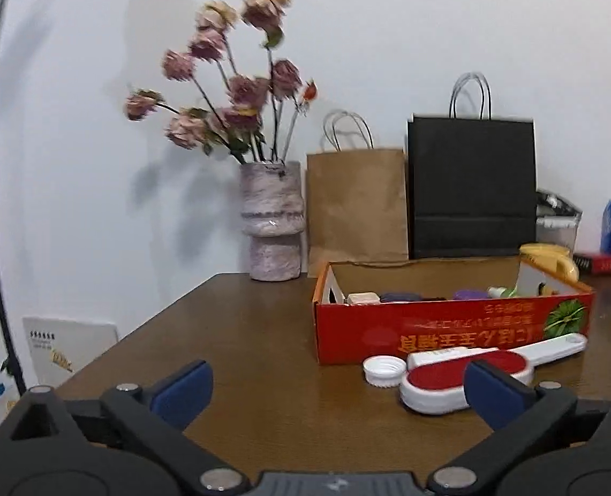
depth difference (the table at <245, 335> farther than pixel <415, 348>):
0.11 meters
pixel <179, 238> z-depth:
0.94 meters
distance from camera to pixel <154, 375>:
0.40 meters
closest between pixel <446, 17> and pixel <165, 160>:
pixel <446, 17>
spatial distance the table at <245, 335> to pixel <179, 238>:
0.50 meters
pixel <453, 83> camera range:
0.78 meters
viewer distance to pixel <493, 343>:
0.39 meters
3D dist pixel <453, 83> to pixel <154, 375>:
0.79 meters
